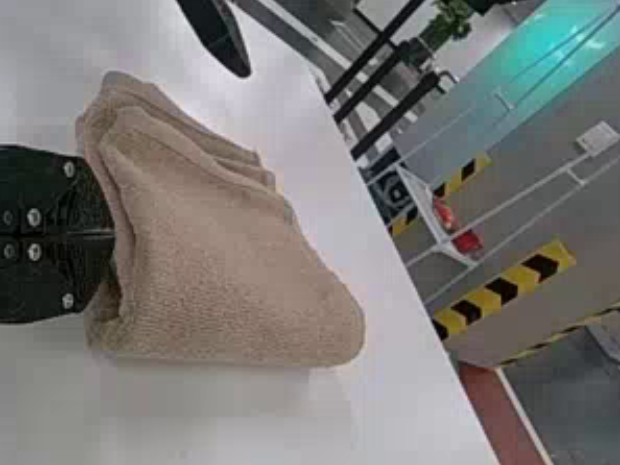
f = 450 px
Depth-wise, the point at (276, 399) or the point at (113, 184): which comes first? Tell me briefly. The point at (113, 184) is closer to the camera.
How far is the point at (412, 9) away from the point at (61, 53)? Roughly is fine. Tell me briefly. Straight line: 200 centimeters.
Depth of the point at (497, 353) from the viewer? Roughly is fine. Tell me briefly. The camera is 262 centimeters from the point at (497, 353).
